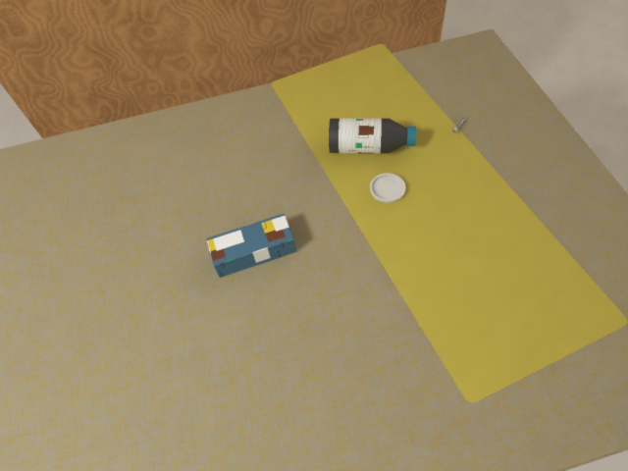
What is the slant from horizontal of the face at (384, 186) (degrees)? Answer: 0°.
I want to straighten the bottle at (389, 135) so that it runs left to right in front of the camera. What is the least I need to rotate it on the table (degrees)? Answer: 4°.
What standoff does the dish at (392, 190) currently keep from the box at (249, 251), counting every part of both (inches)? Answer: 5.3 inches.
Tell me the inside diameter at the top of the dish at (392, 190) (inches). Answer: 1.9 inches.
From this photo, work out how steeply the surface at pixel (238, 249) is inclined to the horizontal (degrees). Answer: 0°.
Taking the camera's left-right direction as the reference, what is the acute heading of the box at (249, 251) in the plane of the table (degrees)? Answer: 19°.
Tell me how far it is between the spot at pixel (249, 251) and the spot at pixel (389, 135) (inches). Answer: 10.7 inches.
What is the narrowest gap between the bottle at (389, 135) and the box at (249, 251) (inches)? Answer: 5.5 inches.
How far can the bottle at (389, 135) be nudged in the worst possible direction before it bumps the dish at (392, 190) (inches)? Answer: 1.4 inches.
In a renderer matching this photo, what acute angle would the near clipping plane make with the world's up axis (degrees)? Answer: 57°.
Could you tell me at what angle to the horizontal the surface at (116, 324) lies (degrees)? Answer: 0°.
